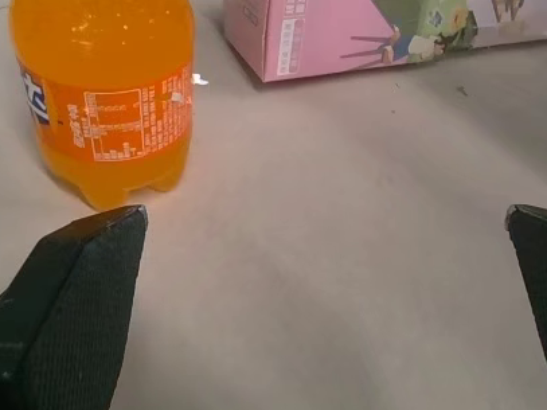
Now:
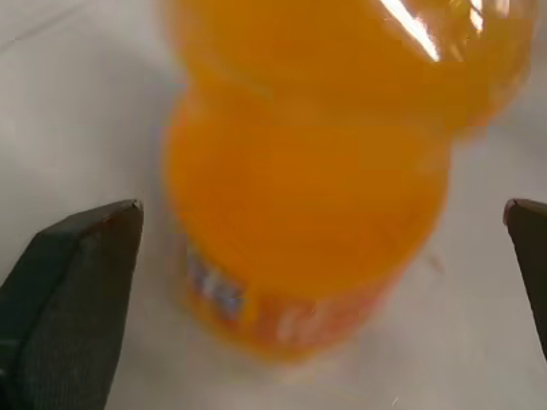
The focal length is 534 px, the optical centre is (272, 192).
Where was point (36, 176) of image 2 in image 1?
out of view
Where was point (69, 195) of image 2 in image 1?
out of view
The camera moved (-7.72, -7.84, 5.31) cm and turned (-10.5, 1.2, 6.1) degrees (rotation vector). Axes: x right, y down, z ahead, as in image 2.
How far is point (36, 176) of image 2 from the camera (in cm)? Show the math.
Same point in image 1: out of view, so can't triangulate
Estimated depth ≈ 17.1 cm
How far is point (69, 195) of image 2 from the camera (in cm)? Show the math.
Same point in image 1: out of view, so can't triangulate
Estimated depth ≈ 16.7 cm
